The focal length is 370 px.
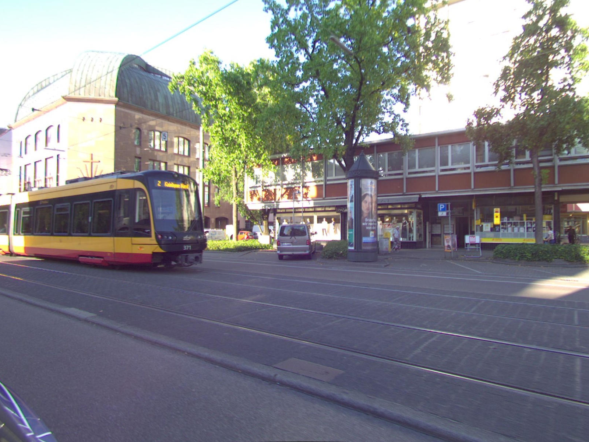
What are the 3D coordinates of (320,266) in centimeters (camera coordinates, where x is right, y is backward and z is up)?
(119, -1692, -205)

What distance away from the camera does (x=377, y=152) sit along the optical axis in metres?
27.4

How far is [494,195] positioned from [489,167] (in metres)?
3.35

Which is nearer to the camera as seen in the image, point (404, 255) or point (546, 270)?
point (546, 270)

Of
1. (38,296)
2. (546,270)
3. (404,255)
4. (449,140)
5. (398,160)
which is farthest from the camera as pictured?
(398,160)

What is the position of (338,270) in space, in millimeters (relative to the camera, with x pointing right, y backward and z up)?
(1807, -14900, -1959)

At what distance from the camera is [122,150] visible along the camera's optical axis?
145 ft

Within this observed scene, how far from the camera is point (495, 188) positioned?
74.8ft

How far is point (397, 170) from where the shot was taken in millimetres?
32574

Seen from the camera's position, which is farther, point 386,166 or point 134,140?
point 134,140

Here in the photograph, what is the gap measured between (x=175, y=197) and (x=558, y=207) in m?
22.7

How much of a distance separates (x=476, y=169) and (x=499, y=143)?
14.5 ft

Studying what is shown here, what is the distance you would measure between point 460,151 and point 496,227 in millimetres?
5574

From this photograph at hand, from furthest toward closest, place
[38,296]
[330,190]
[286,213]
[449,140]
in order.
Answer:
[286,213] → [330,190] → [449,140] → [38,296]

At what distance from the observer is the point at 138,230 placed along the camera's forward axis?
1185cm

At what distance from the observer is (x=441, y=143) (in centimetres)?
2473

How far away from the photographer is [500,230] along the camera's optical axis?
79.7ft

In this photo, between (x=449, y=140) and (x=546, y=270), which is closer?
(x=546, y=270)

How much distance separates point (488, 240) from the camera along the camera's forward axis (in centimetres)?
2467

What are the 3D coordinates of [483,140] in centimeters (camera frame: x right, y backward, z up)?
(1084, -2069, 449)

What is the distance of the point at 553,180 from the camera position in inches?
828

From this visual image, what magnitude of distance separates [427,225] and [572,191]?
1003 centimetres

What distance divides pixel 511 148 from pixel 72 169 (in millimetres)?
43444
